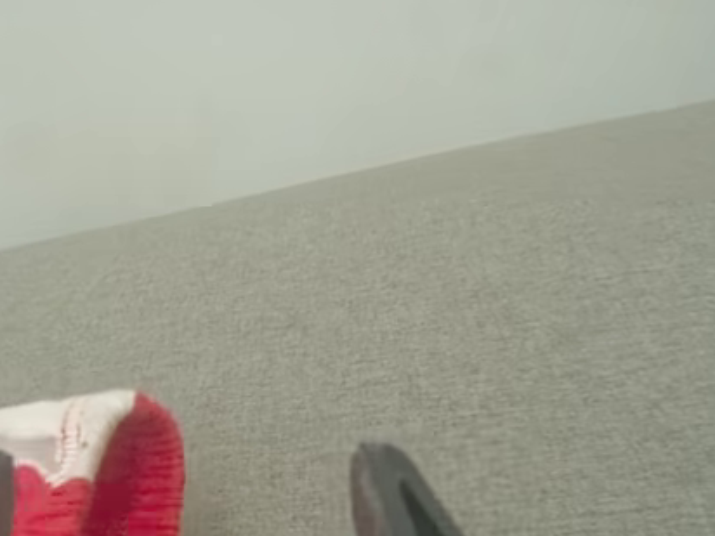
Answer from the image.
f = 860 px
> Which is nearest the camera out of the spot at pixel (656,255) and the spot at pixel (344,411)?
spot at pixel (344,411)
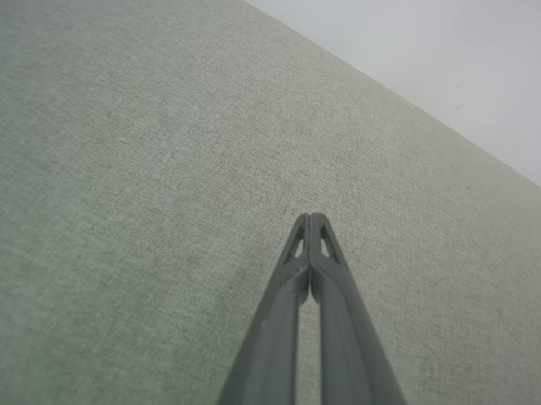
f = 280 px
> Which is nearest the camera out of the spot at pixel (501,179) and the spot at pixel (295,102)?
spot at pixel (295,102)
